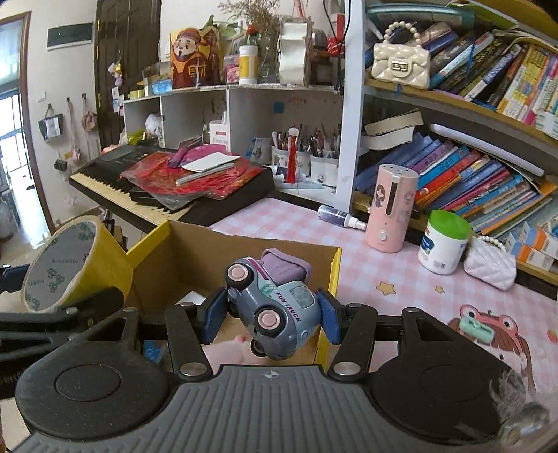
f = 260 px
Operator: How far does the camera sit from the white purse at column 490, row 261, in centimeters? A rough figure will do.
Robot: 37 centimeters
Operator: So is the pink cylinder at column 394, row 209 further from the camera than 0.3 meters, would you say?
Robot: yep
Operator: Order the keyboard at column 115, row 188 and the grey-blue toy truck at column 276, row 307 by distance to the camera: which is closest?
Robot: the grey-blue toy truck
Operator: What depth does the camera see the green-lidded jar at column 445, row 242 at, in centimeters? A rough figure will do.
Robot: 39 centimeters
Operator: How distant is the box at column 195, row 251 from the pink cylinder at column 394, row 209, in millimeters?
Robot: 353 millimeters
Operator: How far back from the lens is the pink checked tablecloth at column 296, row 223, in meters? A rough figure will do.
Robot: 0.59 meters
